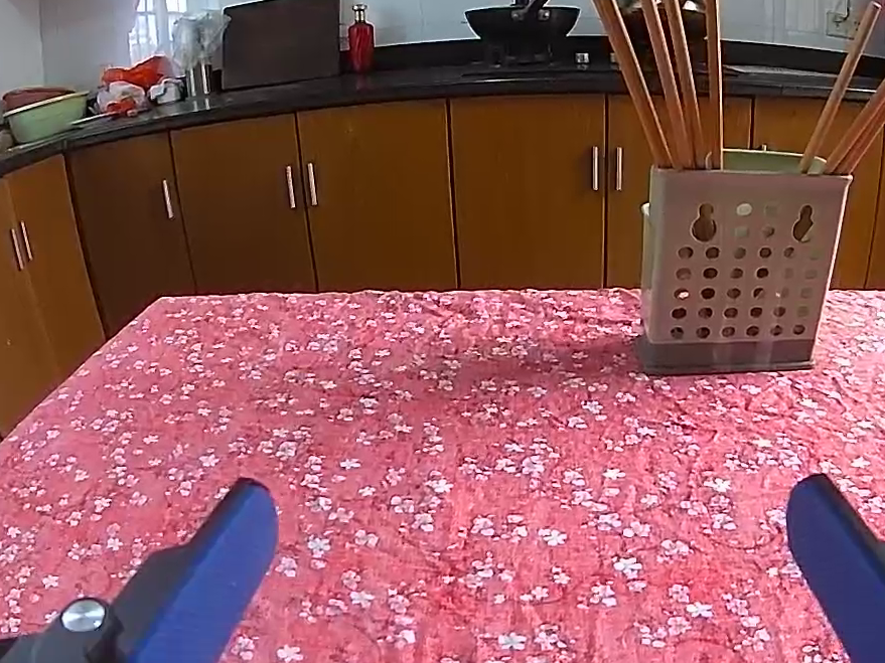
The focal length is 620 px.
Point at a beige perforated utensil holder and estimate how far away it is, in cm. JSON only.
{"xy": [740, 244], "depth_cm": 37.4}
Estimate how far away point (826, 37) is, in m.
1.867
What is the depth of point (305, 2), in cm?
171.3
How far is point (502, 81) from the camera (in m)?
1.379
